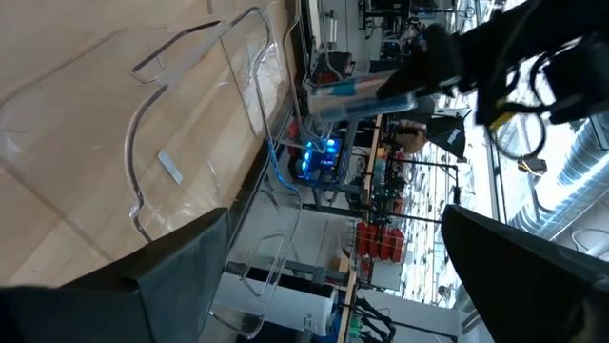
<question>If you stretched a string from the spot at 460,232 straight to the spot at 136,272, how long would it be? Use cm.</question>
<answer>Roughly 9.0 centimetres in a straight line.</answer>
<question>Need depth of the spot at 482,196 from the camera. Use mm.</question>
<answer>It's 3887 millimetres away.</answer>
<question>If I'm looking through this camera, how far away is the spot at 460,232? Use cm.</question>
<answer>It's about 9.7 centimetres away.</answer>
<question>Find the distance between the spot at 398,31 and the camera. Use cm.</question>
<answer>Maybe 440.4 centimetres.</answer>
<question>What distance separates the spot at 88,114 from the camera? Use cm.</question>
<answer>That's 22.1 centimetres.</answer>
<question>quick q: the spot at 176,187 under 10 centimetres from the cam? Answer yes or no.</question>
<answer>no</answer>
